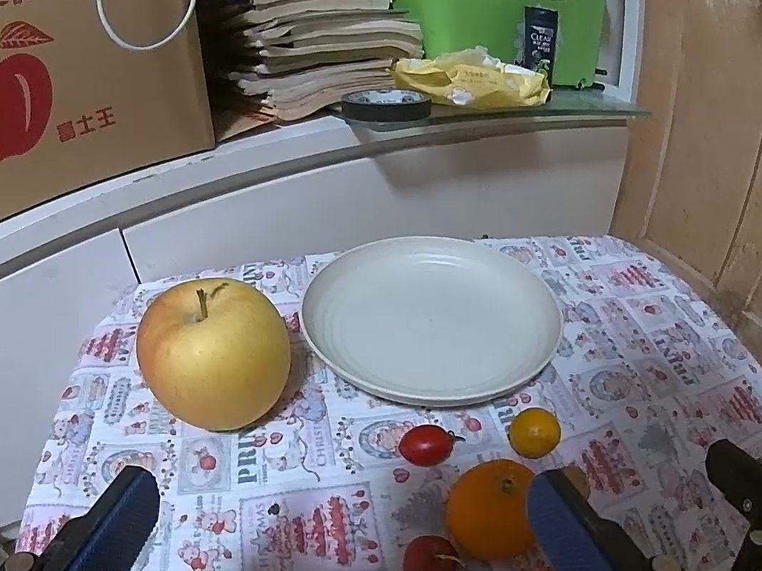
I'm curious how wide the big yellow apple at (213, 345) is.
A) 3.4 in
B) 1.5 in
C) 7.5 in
A
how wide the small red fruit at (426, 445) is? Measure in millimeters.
28 mm.
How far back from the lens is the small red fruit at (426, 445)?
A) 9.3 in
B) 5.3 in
A
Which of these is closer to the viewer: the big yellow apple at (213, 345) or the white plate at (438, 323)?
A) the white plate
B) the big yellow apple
B
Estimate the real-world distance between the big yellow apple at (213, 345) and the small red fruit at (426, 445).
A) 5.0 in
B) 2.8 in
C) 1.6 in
A
